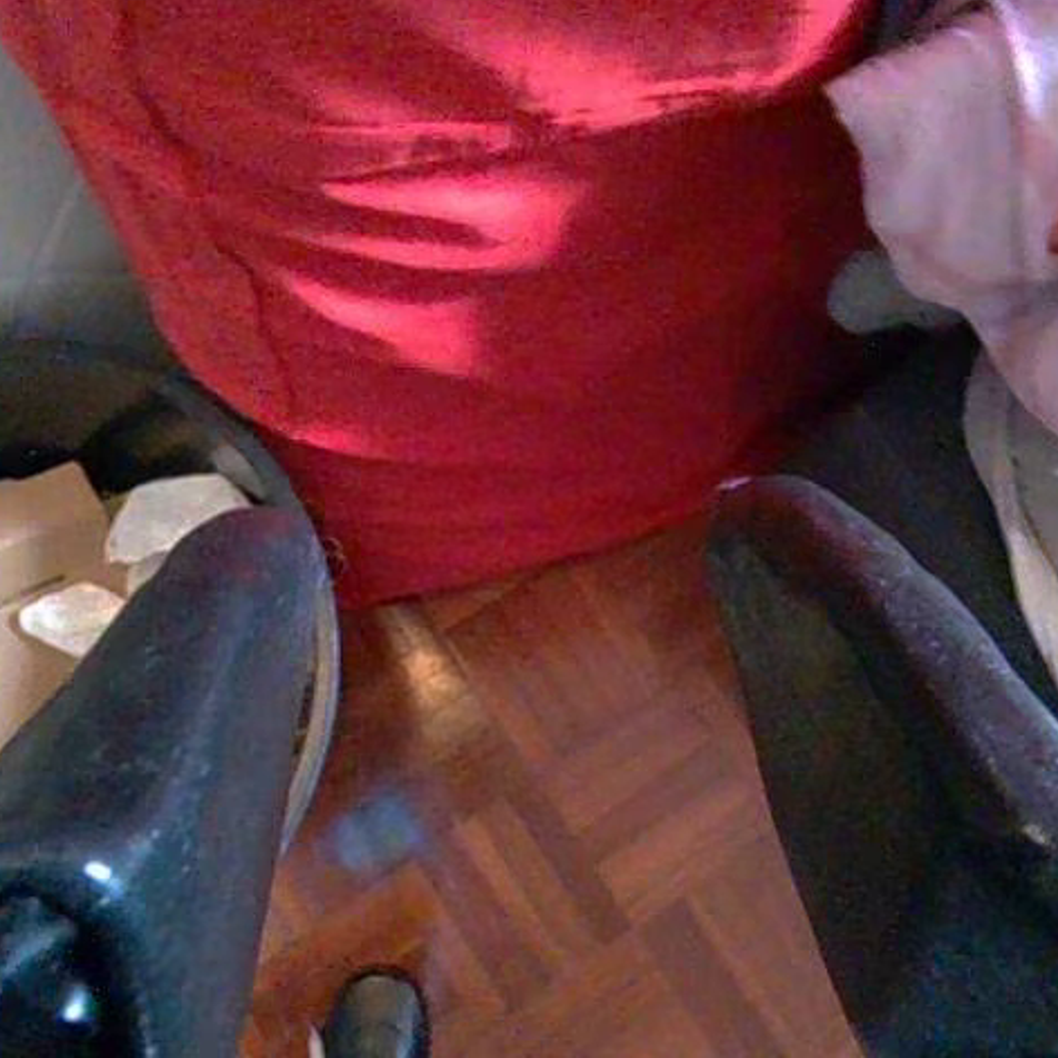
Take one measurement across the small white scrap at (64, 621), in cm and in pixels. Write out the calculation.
Actual size ≈ 3.8 cm
Edges: (52, 645), (85, 583)
Apparent size = sqrt((85 - 52)^2 + (645 - 583)^2) = 70 px
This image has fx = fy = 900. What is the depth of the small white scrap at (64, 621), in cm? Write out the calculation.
Distance = focal length * actual size / apparent size = 900 * 3.8 / 70 = 48.9 cm
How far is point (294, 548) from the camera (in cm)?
9.1
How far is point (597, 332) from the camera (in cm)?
37.4
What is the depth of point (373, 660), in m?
0.679
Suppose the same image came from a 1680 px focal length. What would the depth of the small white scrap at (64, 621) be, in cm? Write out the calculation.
Distance = focal length * actual size / apparent size = 1680 * 3.8 / 70 = 91.2 cm
